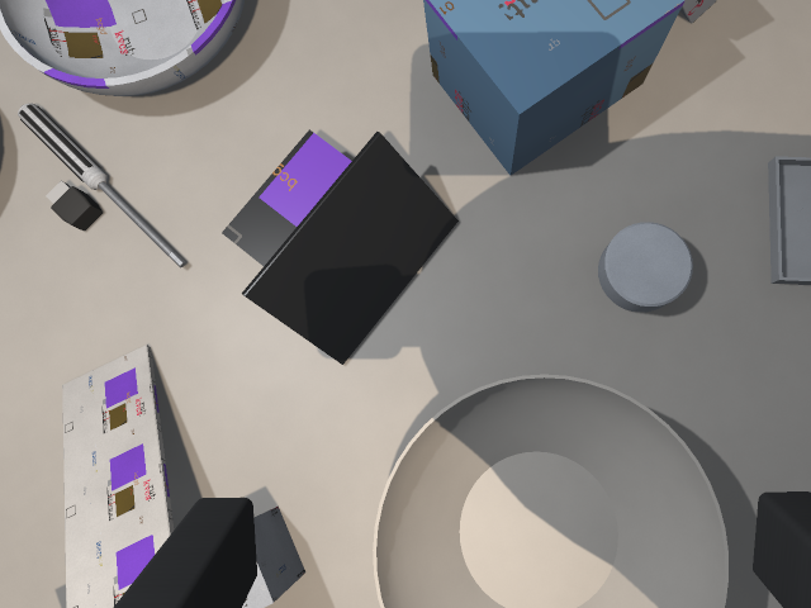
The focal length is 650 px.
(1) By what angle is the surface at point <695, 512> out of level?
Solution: 59°
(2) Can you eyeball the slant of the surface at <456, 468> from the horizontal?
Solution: 46°
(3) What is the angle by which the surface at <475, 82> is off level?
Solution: 90°
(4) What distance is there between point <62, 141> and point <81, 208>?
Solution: 0.05 metres
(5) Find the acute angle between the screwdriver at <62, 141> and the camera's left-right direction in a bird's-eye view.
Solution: 44°
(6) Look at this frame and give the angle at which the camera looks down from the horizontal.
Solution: 79°
